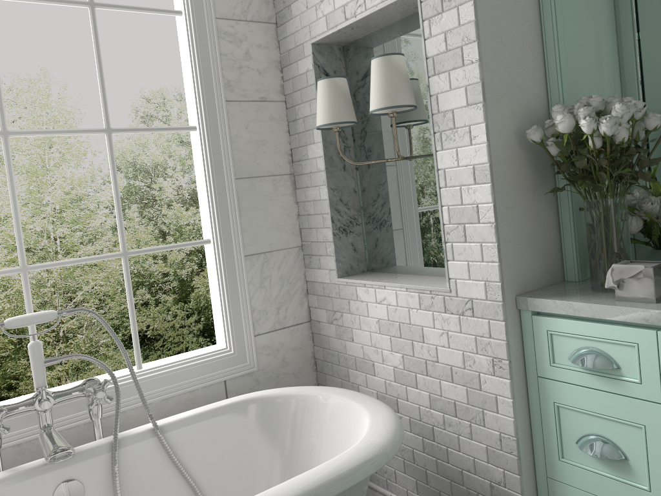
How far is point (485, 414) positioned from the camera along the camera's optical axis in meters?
2.04

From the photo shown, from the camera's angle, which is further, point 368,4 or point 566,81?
point 368,4

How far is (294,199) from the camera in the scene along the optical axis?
287 cm

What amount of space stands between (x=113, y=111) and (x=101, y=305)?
247cm

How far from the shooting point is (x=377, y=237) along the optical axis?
8.84ft

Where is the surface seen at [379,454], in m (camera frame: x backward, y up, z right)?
(-1.77, -0.72, 0.15)

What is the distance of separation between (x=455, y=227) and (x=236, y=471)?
130cm

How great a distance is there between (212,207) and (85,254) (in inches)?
203

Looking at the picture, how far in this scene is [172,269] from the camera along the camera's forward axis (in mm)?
7724

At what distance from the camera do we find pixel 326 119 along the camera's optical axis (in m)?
2.41

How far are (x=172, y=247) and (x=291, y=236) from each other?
60cm

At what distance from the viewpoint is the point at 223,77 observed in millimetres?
2662

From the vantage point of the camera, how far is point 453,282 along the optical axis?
6.86 ft

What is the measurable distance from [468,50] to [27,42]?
21.4 feet

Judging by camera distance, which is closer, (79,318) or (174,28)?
(79,318)

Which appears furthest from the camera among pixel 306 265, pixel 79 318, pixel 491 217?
pixel 79 318

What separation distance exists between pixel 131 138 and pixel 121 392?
5663 millimetres

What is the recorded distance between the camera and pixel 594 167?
1820 mm

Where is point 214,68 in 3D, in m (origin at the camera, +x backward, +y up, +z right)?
(-2.63, 0.72, -0.53)

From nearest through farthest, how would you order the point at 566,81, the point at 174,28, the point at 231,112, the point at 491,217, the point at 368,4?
the point at 491,217
the point at 566,81
the point at 368,4
the point at 231,112
the point at 174,28

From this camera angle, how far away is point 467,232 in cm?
201

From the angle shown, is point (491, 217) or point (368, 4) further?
point (368, 4)

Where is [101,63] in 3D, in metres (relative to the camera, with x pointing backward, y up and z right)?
(-2.37, 0.67, -0.95)
